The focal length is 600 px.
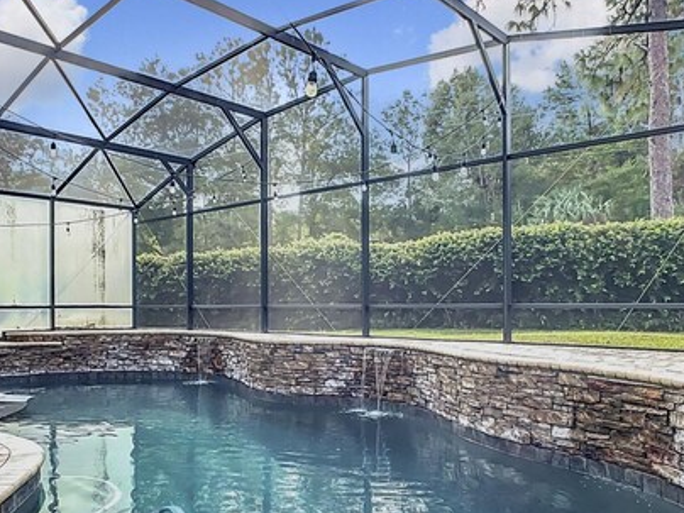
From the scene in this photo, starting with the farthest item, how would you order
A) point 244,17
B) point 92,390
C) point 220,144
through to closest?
point 220,144
point 92,390
point 244,17

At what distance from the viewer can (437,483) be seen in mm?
4775

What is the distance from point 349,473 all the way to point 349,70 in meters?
6.91

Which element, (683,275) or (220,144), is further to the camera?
(220,144)

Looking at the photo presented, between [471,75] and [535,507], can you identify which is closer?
[535,507]

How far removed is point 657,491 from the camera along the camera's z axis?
167 inches

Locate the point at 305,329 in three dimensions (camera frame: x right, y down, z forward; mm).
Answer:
(-779, 1565, 12589)

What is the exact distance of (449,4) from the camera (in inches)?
296

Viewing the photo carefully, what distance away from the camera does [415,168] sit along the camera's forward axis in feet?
34.7

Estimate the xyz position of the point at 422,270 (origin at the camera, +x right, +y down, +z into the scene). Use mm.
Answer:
(1666, 301, 12401)

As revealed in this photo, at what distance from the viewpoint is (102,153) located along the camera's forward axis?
1196 cm

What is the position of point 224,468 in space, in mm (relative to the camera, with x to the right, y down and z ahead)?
(-1063, 1912, 5232)

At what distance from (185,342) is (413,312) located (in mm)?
4557

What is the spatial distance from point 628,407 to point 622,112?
9044 mm

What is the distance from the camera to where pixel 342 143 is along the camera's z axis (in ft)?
47.7

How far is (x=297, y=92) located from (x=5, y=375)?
7238 mm

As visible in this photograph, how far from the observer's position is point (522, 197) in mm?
12834

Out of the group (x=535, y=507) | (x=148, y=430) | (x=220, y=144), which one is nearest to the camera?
(x=535, y=507)

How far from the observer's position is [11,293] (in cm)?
1150

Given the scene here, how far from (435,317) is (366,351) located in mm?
3834

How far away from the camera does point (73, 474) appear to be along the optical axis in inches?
194

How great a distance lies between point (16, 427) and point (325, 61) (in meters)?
6.67

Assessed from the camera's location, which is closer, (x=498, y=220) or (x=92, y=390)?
(x=92, y=390)
